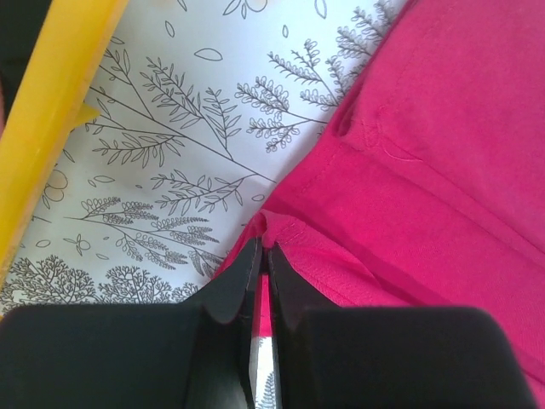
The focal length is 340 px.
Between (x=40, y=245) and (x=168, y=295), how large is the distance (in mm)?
71

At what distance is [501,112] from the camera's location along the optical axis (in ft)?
0.530

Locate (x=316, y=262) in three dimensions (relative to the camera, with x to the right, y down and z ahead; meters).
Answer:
(0.026, 0.027, 0.169)

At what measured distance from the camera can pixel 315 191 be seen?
0.169 metres

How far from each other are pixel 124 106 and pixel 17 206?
0.215 feet

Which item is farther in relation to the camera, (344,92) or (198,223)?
(198,223)

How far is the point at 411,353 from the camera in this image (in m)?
0.030

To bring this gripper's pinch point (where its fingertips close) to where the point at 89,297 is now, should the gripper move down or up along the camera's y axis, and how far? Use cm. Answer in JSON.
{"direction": "down", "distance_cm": 3.3}

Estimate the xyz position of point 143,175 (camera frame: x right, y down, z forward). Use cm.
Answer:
(-5.9, -1.6, 16.0)

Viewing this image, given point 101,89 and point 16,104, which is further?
point 101,89

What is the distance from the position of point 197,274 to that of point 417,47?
0.156 metres

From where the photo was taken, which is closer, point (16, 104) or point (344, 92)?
point (16, 104)

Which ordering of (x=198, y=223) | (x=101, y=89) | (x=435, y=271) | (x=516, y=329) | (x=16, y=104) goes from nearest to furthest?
1. (x=516, y=329)
2. (x=16, y=104)
3. (x=101, y=89)
4. (x=198, y=223)
5. (x=435, y=271)

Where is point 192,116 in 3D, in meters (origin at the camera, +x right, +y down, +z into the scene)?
(-0.033, -0.041, 0.151)

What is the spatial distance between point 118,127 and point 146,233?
0.182 feet

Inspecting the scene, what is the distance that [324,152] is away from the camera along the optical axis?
160 millimetres

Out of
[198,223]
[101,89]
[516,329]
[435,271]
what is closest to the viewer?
[516,329]

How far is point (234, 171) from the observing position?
0.539 feet

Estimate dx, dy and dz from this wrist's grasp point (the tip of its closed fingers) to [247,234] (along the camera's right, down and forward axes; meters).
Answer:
(-0.008, -0.004, 0.022)

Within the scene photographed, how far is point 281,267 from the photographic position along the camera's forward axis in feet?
0.358

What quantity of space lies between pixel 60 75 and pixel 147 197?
8.5cm

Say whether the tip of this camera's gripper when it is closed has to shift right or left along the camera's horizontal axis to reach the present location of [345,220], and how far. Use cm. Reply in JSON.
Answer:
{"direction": "right", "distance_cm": 4.4}

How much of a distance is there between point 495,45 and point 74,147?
196 millimetres

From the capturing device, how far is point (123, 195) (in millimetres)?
163

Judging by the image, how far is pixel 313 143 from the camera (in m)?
0.163

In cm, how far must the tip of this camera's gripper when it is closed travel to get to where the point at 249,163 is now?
4.3

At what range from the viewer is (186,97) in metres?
0.148
